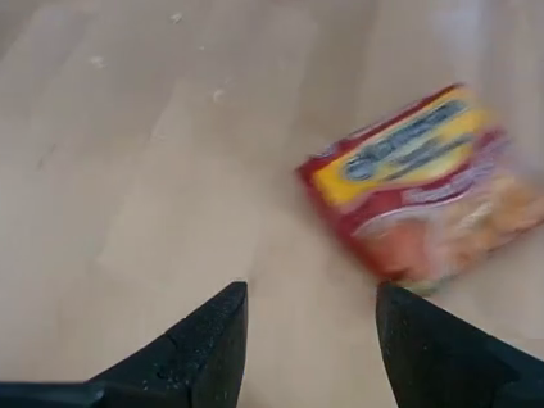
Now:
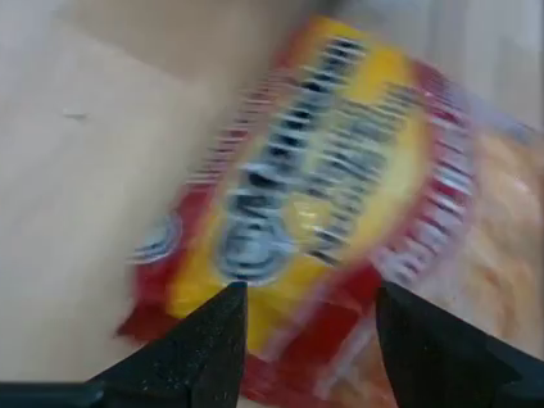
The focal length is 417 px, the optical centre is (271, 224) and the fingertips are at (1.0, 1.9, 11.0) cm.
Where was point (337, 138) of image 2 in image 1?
[420, 149]
